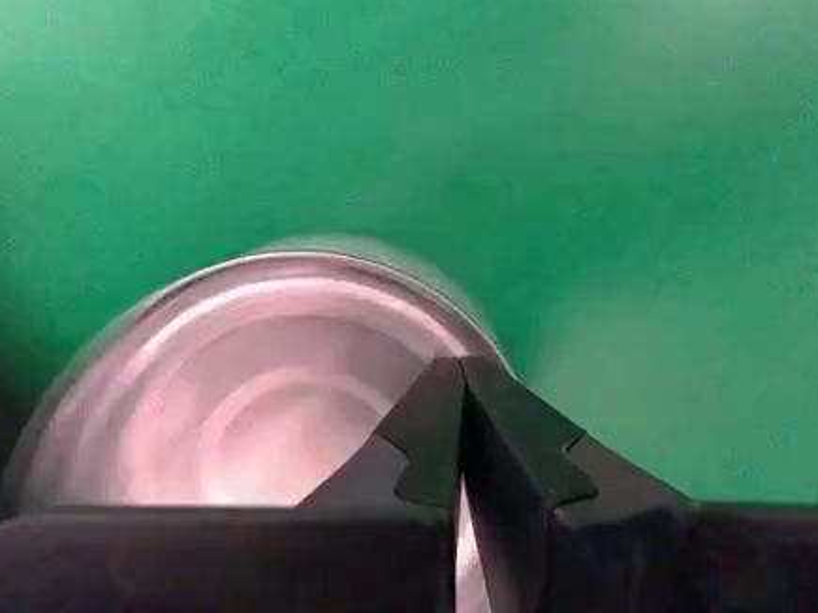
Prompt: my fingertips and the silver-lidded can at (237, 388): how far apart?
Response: 0.054 m

